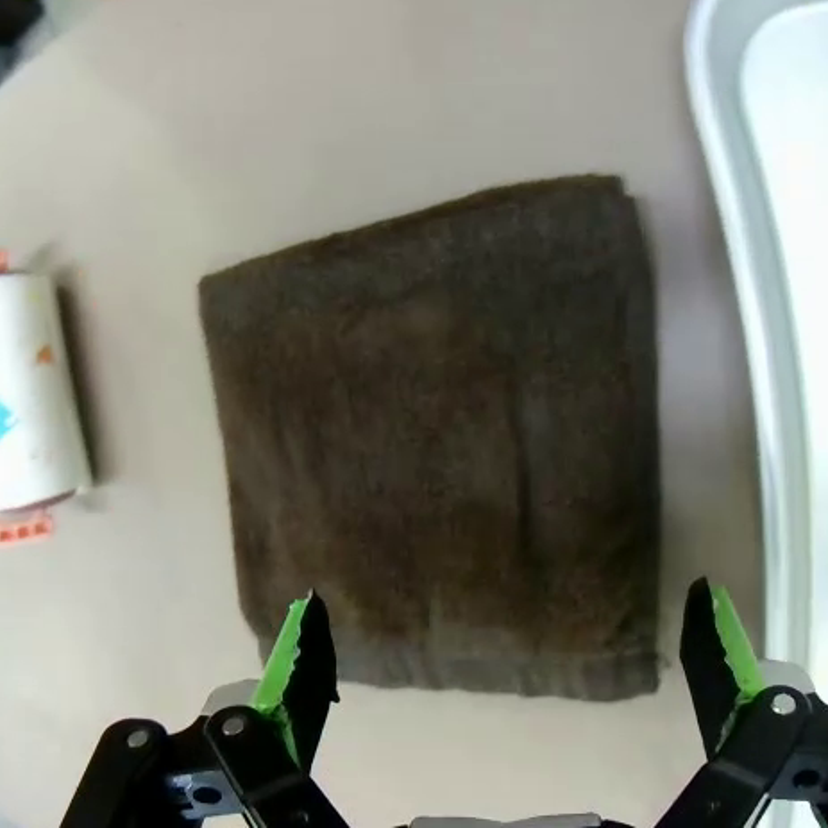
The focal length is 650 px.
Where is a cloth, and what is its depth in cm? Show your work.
Pixel: (442, 433)
Opposite edges: (415, 213), (480, 690)
Size in the image = √((480 - 415)² + (690 - 213)²) = 481 px
Physical size ≈ 16.2 cm
Depth = focal length · physical size / size in the image = 650 · 16.2 / 481 = 21.9 cm
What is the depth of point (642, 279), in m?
0.174
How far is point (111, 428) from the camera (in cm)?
29.5
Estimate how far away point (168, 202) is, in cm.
25.8
